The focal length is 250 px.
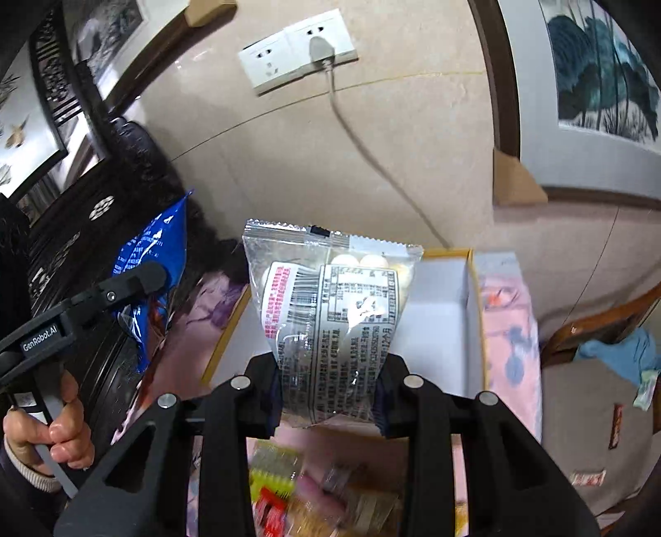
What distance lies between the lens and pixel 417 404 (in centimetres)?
6.5

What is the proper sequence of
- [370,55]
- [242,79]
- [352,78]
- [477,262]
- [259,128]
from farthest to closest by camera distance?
1. [477,262]
2. [259,128]
3. [242,79]
4. [352,78]
5. [370,55]

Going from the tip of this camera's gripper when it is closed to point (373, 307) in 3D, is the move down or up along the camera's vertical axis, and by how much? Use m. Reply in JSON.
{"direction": "up", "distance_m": 0.023}

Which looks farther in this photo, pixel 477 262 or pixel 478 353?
pixel 477 262

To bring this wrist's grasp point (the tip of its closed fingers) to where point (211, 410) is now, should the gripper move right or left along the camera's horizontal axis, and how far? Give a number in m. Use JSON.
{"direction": "left", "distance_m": 0.035}

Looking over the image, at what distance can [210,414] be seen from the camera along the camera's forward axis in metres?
0.06

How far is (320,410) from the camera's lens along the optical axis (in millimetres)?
85

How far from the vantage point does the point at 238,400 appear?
0.225ft

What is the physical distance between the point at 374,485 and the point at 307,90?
0.54 metres

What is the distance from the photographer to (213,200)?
53.0 centimetres

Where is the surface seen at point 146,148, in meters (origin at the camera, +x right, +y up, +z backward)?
(-0.345, 0.231, -0.349)

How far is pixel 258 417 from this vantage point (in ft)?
0.21

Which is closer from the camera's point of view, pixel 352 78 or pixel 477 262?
pixel 352 78

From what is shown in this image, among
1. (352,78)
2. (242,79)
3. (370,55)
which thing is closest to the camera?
(370,55)

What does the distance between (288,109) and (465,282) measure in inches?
14.73

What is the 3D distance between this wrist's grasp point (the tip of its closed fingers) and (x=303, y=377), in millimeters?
44

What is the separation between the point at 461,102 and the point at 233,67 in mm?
351

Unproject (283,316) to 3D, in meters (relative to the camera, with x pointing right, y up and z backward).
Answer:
(-0.017, -0.018, -0.097)

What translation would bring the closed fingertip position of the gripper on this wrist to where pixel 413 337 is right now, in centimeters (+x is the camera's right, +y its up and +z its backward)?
(12.9, -6.5, -23.2)

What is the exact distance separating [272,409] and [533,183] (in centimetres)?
39.6

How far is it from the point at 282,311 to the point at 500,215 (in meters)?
0.43

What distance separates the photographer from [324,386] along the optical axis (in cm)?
8.5

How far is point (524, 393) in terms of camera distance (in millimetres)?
234

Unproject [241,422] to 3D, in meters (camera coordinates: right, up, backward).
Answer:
(-0.026, -0.045, -0.063)

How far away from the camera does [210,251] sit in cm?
52.8

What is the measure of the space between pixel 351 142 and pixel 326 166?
0.211 feet

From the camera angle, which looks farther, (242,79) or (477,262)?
(477,262)
